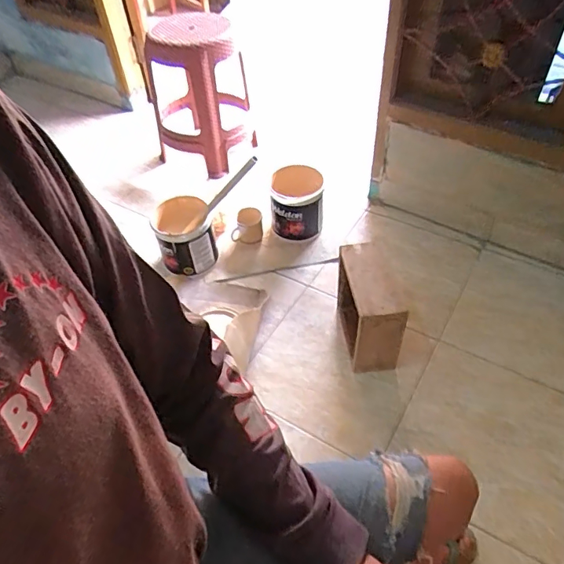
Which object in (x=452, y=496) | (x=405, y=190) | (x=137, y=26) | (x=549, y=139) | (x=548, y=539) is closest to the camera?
(x=452, y=496)

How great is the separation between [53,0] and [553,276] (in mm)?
2158

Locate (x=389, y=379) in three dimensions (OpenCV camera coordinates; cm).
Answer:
(26.5, 24.0, 119.3)

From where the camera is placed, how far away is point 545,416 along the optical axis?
3.643ft

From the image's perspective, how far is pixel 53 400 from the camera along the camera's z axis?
0.217m

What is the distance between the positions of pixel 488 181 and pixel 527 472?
758 millimetres

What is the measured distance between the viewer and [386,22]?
115.1 centimetres

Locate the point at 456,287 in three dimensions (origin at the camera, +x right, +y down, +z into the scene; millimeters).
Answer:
(490, 14, 1350)

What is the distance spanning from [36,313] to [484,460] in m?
1.057

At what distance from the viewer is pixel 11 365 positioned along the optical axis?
20.5 centimetres

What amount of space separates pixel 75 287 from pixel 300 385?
1.005 metres

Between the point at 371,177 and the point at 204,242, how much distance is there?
2.059ft

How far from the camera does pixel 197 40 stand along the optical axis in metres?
1.454

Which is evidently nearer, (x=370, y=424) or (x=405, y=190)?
(x=370, y=424)

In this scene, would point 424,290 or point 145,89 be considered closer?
point 424,290

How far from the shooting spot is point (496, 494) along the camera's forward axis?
998 millimetres

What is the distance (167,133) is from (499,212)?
3.836 feet

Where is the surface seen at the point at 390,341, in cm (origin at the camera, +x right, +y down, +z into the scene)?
(24.4, 13.4, 109.1)

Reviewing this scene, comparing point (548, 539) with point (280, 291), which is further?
point (280, 291)

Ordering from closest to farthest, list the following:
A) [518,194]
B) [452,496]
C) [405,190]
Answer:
[452,496], [518,194], [405,190]

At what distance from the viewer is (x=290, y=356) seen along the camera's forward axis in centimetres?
127.8

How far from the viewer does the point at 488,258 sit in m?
1.437

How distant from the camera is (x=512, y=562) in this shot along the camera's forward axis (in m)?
0.919
